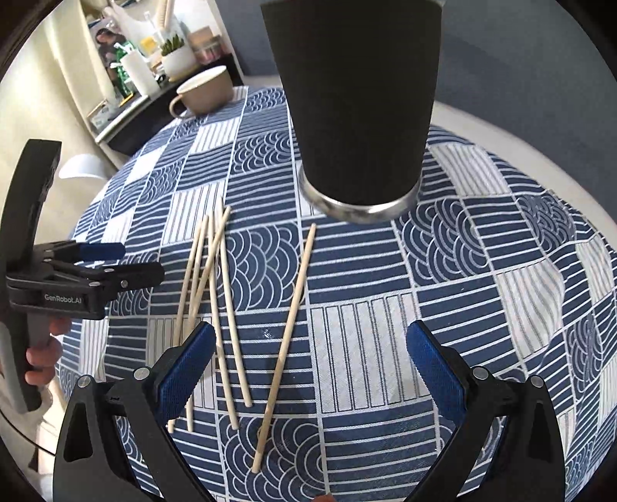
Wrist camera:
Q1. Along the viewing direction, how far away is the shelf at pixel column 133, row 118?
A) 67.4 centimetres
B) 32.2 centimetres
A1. B

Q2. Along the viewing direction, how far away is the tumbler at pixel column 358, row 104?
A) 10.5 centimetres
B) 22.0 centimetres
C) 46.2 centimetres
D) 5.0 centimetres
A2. A

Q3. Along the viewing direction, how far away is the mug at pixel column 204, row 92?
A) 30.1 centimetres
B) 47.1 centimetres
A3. A

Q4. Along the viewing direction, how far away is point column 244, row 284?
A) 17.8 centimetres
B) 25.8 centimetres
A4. A

